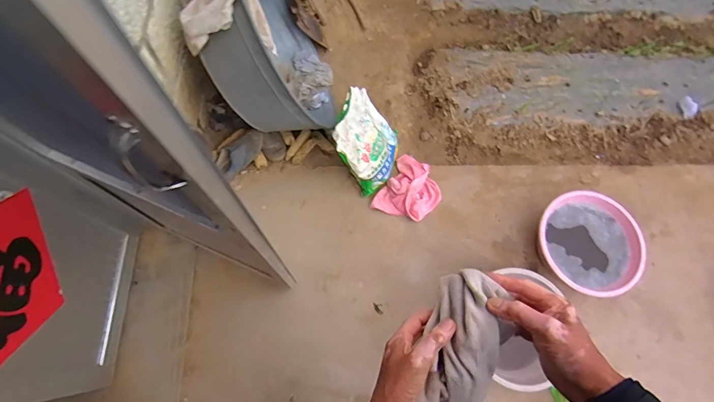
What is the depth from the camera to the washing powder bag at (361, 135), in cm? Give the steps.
Edges: (353, 86), (367, 196)
Physical size across the view ≈ 40.9 cm
Apparent size = √((367 − 353)² + (196 − 86)²) = 111 px
Focal length ≈ 390 px
Distance = focal length × physical size / apparent size = 390 × 40.9 / 111 = 143.7 cm
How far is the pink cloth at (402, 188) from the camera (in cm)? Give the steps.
Edges: (427, 163), (395, 215)
Physical size across the view ≈ 23.9 cm
Apparent size = √((427 − 395)² + (215 − 163)²) = 61 px
Distance = focal length × physical size / apparent size = 390 × 23.9 / 61 = 152.8 cm
